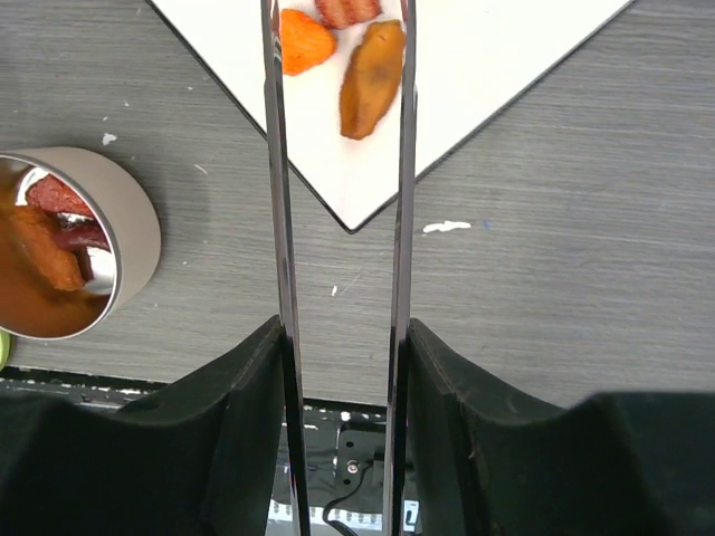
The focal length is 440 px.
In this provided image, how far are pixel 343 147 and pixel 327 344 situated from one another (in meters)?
0.148

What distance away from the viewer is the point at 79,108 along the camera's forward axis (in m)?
0.287

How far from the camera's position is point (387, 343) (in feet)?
1.091

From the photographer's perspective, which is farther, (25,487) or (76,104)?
(76,104)

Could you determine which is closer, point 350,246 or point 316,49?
point 316,49

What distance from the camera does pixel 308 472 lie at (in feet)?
1.238

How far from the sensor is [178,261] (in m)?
0.320

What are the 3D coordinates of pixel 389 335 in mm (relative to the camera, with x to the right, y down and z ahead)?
(28, 47, 330)

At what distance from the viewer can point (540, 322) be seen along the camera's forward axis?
31.9 centimetres

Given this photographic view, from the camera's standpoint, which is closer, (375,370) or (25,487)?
(25,487)

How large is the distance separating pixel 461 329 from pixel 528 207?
3.91 inches

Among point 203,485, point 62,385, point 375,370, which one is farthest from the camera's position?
point 62,385

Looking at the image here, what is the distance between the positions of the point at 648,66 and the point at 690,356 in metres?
0.209

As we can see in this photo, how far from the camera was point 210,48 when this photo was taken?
0.254 metres

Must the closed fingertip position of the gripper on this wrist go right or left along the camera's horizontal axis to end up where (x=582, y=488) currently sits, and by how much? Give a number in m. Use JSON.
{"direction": "right", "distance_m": 0.023}

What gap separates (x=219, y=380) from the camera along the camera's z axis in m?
0.090

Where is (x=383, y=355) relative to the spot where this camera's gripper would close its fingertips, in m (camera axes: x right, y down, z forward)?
(0.027, 0.045, 0.187)

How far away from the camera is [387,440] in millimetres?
356

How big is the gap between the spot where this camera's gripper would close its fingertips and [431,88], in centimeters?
17.3

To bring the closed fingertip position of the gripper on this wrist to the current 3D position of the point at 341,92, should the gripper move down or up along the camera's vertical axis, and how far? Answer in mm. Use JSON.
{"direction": "up", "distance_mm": 124}

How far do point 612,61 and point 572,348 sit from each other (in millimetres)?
194

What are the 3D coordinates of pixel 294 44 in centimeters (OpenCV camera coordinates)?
(-3.2, -12.8, 24.3)

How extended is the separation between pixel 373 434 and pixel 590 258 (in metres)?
0.212

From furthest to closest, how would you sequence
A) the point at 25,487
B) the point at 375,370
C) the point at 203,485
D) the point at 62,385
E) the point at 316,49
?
the point at 62,385 → the point at 375,370 → the point at 316,49 → the point at 203,485 → the point at 25,487

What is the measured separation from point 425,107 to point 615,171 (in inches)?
5.16

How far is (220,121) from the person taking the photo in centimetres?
28.4

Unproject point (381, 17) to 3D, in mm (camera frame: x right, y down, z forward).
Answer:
(17, -144, 245)
